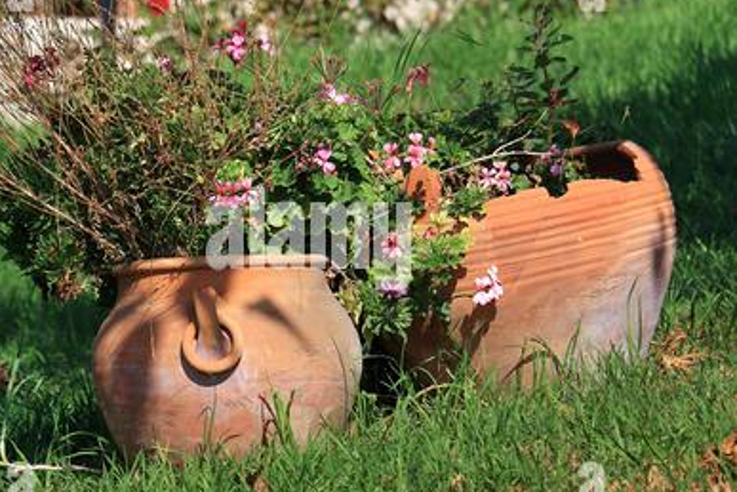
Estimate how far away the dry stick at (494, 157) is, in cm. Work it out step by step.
Edges: (441, 171), (548, 152)
Physical size ≈ 30.9 cm
Size in the image = √((548 − 441)² + (171 − 152)²) = 109 px
Focal length ≈ 3050 px
Distance from the camera = focal length × physical size / size in the image = 3050 × 30.9 / 109 = 864.6 cm
